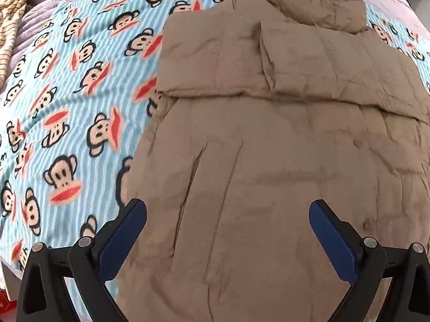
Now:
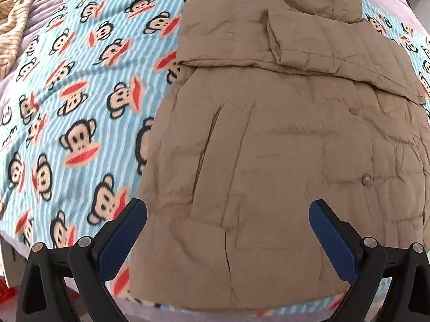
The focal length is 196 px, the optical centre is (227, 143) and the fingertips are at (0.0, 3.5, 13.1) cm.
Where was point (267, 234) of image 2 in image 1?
[253, 291]
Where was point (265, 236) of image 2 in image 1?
[251, 293]
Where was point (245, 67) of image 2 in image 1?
[232, 97]
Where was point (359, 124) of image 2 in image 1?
[364, 158]
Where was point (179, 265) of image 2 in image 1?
[159, 317]
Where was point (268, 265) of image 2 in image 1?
[254, 319]
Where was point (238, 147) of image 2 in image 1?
[222, 198]
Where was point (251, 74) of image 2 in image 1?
[239, 105]
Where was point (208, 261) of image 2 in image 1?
[191, 314]
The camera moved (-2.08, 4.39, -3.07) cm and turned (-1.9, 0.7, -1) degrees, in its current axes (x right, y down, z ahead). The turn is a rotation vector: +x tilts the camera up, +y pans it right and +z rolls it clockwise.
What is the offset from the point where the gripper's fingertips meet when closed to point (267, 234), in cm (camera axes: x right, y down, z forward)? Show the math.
Same point in image 1: (253, 291)
Lens distortion: too large to triangulate
Depth by eye ~ 18.6 cm
Right of the camera ~ 4.2 cm
Down from the camera ~ 9.5 cm
From the fingertips = (right, down, depth) - fingertips = (4.2, 9.5, 18.6) - (0.0, 3.5, 13.1) = (4.2, 6.0, 5.5) cm
Between the fingers? no
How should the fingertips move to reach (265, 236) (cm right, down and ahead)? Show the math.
Same point in image 1: (251, 293)
Lens distortion: too large to triangulate
Depth by eye ~ 18.5 cm
Right of the camera ~ 4.0 cm
Down from the camera ~ 9.6 cm
From the fingertips = (right, down, depth) - fingertips = (4.0, 9.6, 18.5) - (0.0, 3.5, 13.1) = (4.0, 6.1, 5.4) cm
Between the fingers? no
